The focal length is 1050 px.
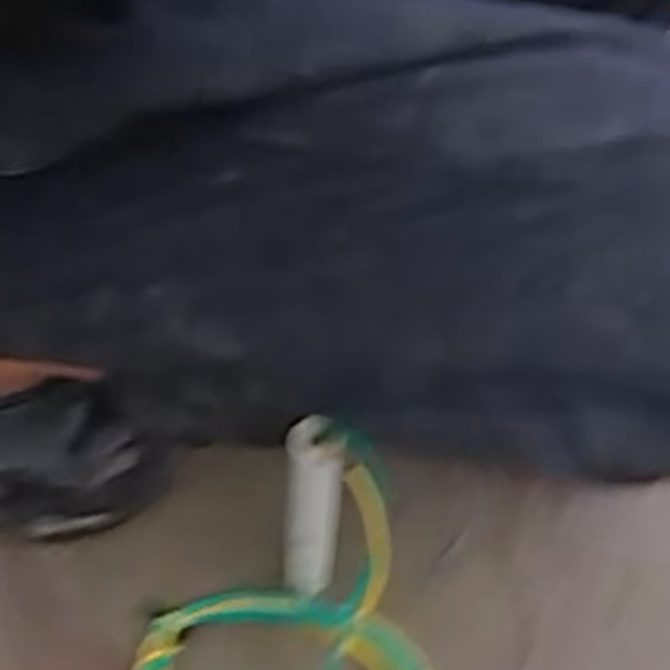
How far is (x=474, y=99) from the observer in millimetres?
364

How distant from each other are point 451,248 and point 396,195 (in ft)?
0.087

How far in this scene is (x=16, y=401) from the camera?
51.2 centimetres

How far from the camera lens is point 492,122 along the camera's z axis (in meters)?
0.364

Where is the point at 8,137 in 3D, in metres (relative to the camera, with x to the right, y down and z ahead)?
(-0.105, -0.064, 0.329)

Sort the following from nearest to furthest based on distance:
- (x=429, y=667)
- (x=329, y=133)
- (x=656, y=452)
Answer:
1. (x=329, y=133)
2. (x=656, y=452)
3. (x=429, y=667)

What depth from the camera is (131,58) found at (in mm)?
336

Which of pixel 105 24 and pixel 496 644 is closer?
pixel 105 24

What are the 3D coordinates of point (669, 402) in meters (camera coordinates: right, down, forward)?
(0.123, 0.025, 0.401)

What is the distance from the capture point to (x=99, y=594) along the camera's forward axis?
58.1 cm

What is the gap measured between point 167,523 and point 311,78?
0.316 m

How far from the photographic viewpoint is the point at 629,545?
1.977ft

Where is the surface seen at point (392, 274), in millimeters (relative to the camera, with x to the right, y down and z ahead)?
(20, -22, 374)

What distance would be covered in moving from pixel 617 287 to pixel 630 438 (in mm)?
68

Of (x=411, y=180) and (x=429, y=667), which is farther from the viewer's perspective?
(x=429, y=667)

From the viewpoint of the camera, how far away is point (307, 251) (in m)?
0.373

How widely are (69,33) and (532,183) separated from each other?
0.535ft

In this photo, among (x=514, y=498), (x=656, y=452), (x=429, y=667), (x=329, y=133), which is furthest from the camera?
(x=514, y=498)

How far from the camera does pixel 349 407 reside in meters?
0.434

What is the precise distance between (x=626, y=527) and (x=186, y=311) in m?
0.327

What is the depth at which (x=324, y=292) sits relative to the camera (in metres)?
0.381

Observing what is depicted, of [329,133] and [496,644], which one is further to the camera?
[496,644]

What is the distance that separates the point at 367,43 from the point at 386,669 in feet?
1.096
